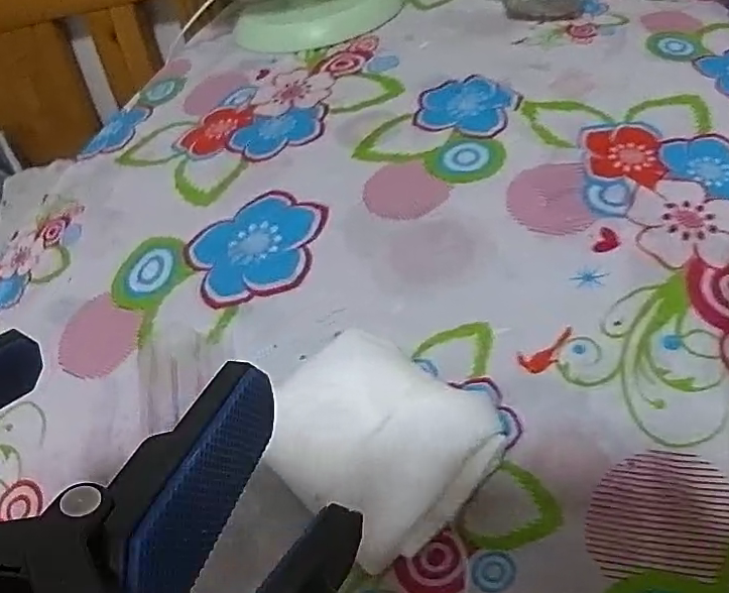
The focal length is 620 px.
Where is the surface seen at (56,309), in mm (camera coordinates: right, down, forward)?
(-190, 14, 348)

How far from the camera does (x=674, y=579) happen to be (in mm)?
181

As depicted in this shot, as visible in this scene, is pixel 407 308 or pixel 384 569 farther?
pixel 407 308

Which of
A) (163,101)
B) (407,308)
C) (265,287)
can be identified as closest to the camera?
(407,308)

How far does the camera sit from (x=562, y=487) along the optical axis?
0.218 metres

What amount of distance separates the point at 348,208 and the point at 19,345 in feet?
0.752

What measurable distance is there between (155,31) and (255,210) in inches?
20.61

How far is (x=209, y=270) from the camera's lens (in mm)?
344

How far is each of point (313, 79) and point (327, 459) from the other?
1.139 ft

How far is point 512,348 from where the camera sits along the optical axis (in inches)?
10.50

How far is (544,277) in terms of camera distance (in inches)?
11.44

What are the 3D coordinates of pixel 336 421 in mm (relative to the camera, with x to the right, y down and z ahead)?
(-12, 47, 234)

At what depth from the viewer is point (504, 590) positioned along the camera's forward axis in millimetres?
197

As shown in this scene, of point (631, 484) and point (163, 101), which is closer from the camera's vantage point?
point (631, 484)

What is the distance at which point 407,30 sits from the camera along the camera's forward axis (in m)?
0.516

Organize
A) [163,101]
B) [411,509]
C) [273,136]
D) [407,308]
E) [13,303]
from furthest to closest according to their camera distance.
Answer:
[163,101]
[273,136]
[13,303]
[407,308]
[411,509]

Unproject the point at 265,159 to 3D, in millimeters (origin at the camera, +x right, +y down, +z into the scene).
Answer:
(-69, -89, 410)

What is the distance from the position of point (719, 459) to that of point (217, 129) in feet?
1.303

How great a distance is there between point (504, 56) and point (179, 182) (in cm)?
26.5

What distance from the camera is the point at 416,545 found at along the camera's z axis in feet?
0.697

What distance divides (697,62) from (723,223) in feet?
0.643

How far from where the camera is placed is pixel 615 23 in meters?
0.466

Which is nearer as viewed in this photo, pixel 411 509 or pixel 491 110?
pixel 411 509
